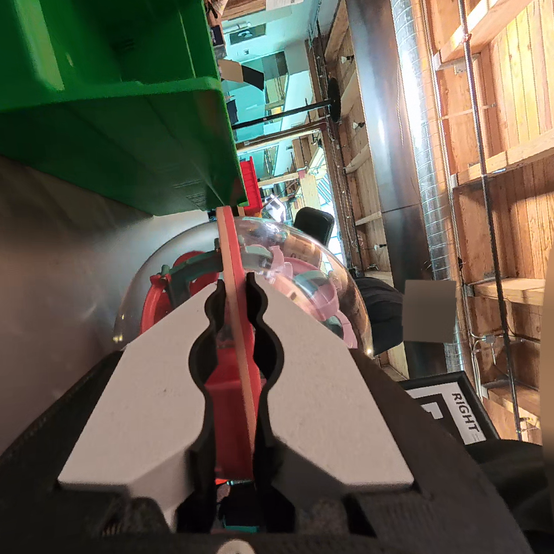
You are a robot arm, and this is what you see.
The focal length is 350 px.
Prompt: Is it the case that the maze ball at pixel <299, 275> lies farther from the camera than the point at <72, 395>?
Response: Yes.

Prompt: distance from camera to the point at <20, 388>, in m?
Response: About 0.12 m.

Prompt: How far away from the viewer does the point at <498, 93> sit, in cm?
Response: About 407 cm.

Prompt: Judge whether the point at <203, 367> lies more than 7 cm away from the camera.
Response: Yes.

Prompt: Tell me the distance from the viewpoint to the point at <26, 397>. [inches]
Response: About 5 in.

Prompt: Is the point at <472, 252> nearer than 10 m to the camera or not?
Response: Yes.

